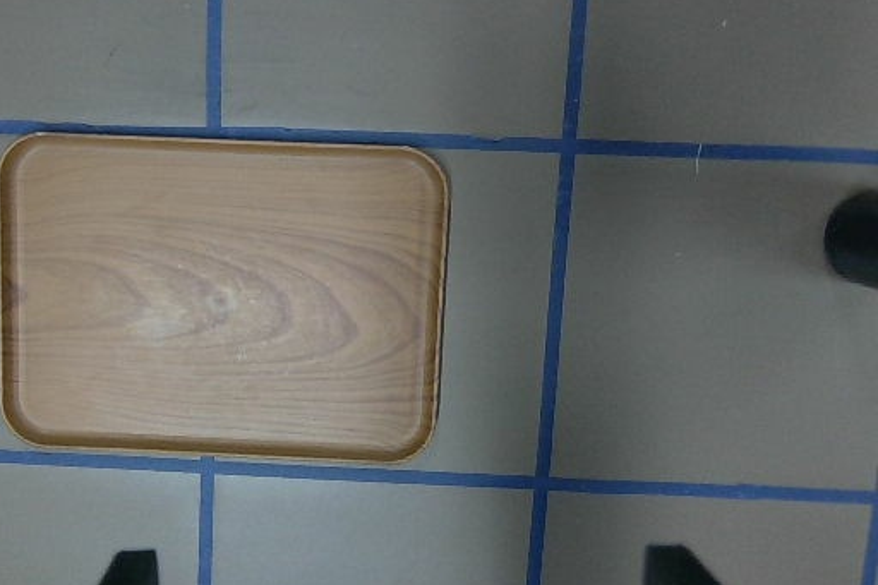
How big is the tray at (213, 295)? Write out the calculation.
Physical size ≈ 31.0 cm
Opposite edges: (3, 288), (441, 306)
Apparent size = √((441 - 3)² + (306 - 288)²) = 438 px
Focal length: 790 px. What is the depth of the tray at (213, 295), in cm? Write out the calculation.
Depth = focal length · physical size / apparent size = 790 · 31.0 / 438 = 55.9 cm
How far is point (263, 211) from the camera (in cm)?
54.9
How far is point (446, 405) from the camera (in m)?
0.57
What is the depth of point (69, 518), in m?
0.59
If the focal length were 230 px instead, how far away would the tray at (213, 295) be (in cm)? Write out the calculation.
Depth = focal length · physical size / apparent size = 230 · 31.0 / 438 = 16.3 cm
